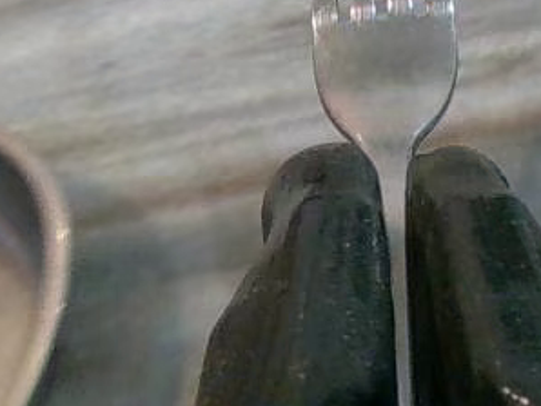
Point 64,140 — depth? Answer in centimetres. 21.6cm, roughly.
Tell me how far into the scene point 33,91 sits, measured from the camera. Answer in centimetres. The depth is 24.4cm.
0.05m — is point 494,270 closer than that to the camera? Nope.
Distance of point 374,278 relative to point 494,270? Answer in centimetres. Roughly 1.1cm.
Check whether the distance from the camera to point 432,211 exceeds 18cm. Nope.
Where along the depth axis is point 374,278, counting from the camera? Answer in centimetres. The camera is 7.0cm from point 374,278.
